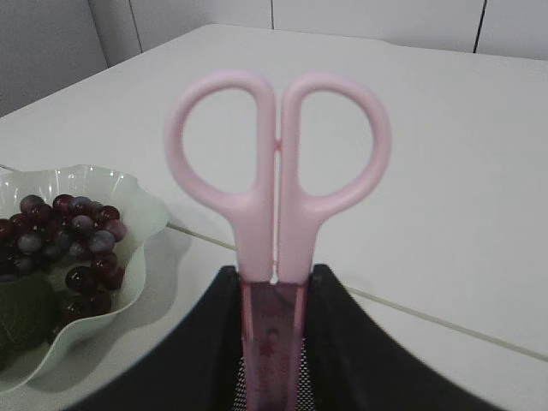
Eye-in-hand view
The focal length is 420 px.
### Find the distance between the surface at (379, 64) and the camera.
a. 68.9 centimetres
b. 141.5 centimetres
a. 68.9 centimetres

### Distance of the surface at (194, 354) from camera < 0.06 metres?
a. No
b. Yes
a. No

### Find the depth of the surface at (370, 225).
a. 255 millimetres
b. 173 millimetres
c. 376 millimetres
c. 376 millimetres

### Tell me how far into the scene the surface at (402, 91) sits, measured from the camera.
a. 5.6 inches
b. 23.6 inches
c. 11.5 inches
b. 23.6 inches

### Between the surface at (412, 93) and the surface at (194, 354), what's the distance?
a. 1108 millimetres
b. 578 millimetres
b. 578 millimetres

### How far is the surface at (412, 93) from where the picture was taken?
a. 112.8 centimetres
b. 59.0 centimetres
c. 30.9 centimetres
b. 59.0 centimetres

